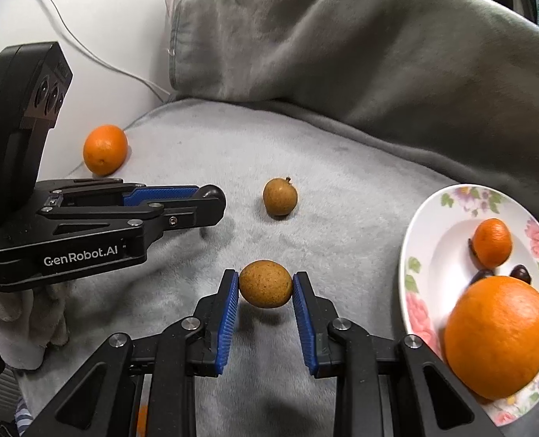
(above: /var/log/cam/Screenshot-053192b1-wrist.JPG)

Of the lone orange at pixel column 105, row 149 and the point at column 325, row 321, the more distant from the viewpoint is the lone orange at pixel column 105, row 149.
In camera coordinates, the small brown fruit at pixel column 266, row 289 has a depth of eleven centimetres.
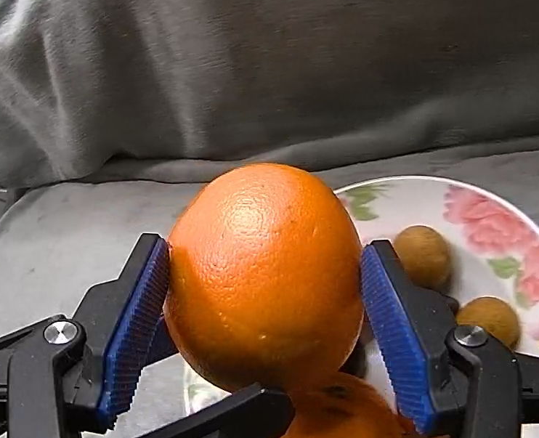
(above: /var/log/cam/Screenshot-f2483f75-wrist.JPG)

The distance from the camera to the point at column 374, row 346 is twenty centimetres.
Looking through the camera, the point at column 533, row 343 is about fifteen centimetres away.
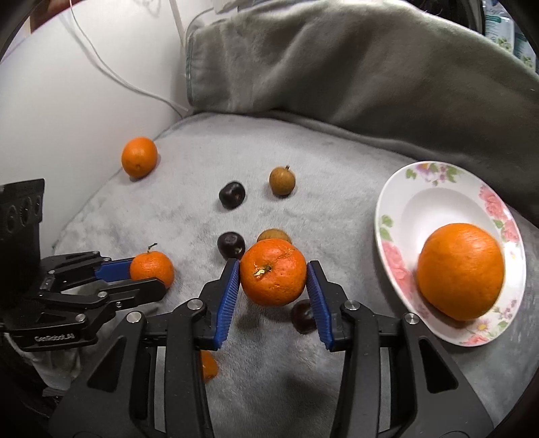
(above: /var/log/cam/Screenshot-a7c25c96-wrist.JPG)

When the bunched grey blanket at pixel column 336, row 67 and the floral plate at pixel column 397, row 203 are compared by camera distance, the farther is the bunched grey blanket.
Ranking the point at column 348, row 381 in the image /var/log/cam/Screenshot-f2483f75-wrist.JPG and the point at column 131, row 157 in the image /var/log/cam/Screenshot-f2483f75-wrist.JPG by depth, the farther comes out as the point at column 131, row 157 in the image /var/log/cam/Screenshot-f2483f75-wrist.JPG.
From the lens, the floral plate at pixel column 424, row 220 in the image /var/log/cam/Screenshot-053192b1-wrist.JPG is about fourteen centimetres away.
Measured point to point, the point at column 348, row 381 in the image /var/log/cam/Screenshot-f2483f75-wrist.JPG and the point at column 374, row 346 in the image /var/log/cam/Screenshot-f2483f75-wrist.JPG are five centimetres apart.
